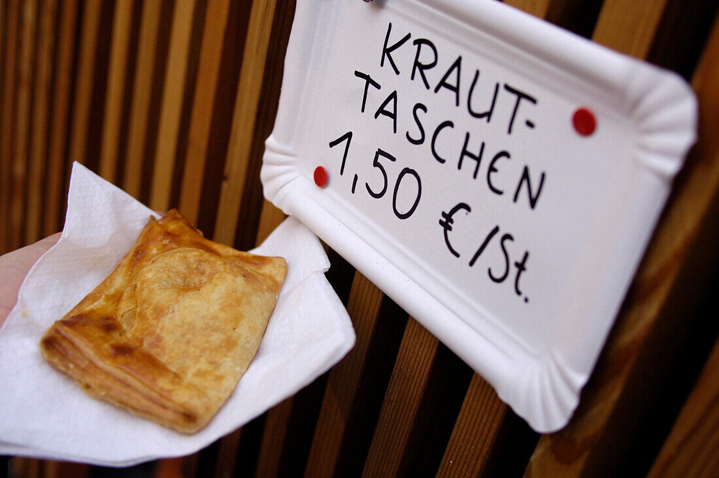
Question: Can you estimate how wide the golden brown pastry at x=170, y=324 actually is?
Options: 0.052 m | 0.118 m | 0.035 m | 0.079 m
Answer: 0.079 m

